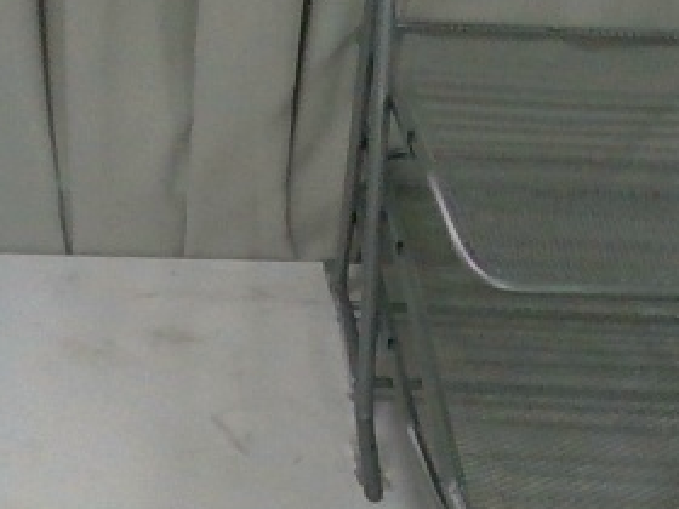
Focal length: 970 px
What's the distance to the point at (x=520, y=10) from the camera position?
around 67.7 cm
In this image, is the rack @ (x=381, y=192) over 100 cm away from the camera? Reply YES or NO.
NO
Camera distance of the point at (x=343, y=313)?
around 67.5 cm
Quick check: how far is the rack @ (x=381, y=192) from the point at (x=6, y=340)?
around 27.3 cm
the point at (x=61, y=386) vs the point at (x=532, y=8), which is further away
the point at (x=532, y=8)
Compute the depth difference, the point at (x=6, y=340) minus the point at (x=377, y=93).
around 9.7 cm
